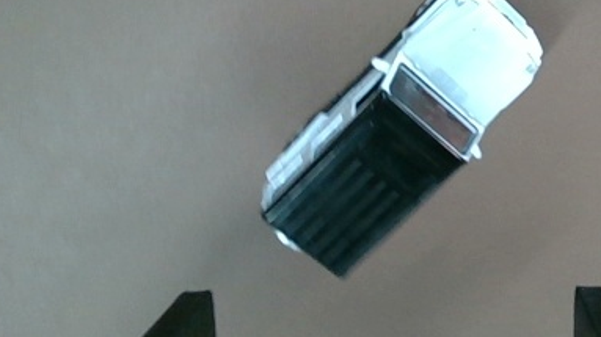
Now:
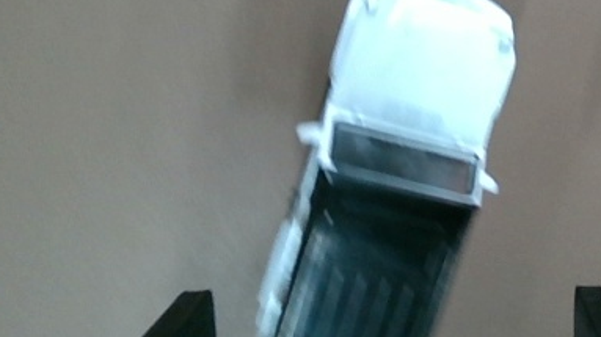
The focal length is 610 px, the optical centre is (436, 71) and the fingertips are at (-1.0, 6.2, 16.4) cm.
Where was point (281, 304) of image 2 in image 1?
[307, 163]
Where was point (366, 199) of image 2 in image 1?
[399, 123]
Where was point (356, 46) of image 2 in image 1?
[435, 22]
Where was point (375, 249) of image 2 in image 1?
[388, 157]
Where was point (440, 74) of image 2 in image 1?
[480, 67]
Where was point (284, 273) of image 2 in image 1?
[320, 145]
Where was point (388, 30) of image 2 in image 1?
[463, 21]
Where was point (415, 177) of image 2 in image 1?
[433, 126]
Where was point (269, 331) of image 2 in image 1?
[286, 180]
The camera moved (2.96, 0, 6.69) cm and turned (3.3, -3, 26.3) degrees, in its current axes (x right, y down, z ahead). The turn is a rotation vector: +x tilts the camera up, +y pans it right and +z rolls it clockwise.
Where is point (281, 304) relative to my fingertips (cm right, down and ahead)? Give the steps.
Match in image 1: (307, 163)
Lens distortion: small
Without the rotation = (307, 163) rotated by (-3.3, 3, -26.3) degrees = (400, 238)
Shift in x = 400 − 281 = 119 px
Pixels from centre = 400 − 436 = -36 px
Depth = (focal length × move right − pixels from centre × move ahead) / shift = (610 × 2.96 − (-36) × 6.69) / 119 = (1805.6 − (-240.84)) / 119 = 2046.44 / 119 = 17.2 cm
Right of the camera = (x − centre x) × depth / focal length = (281 − 436) × 17.2 / 610 = -4.4 cm
Down from the camera = (y − centre y) × depth / focal length = (304 − 71) × 17.2 / 610 = 6.6 cm
Offset = (right, down, depth) − fingertips = (-4.4, 6.6, 17.2) − (-1.0, 6.2, 16.4) = (-3.4, 0.4, 0.8) cm
Is that point where the fingertips would close? maybe
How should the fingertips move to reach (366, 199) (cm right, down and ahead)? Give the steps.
Match in image 1: (399, 123)
Lens distortion: small
Without the rotation = (399, 123) rotated by (-3.3, 3, -26.3) degrees = (465, 161)
Shift in x = 465 − 366 = 99 px
Pixels from centre = 465 − 436 = 29 px
Depth = (focal length × move right − pixels from centre × move ahead) / shift = (610 × 2.96 − 29 × 6.69) / 99 = (1805.6 − 194.01) / 99 = 1611.59 / 99 = 16.3 cm
Right of the camera = (x − centre x) × depth / focal length = (366 − 436) × 16.3 / 610 = -1.9 cm
Down from the camera = (y − centre y) × depth / focal length = (199 − 71) × 16.3 / 610 = 3.4 cm
Offset = (right, down, depth) − fingertips = (-1.9, 3.4, 16.3) − (-1.0, 6.2, 16.4) = (-0.9, -2.8, -0.1) cm
Is that point where the fingertips would close? no
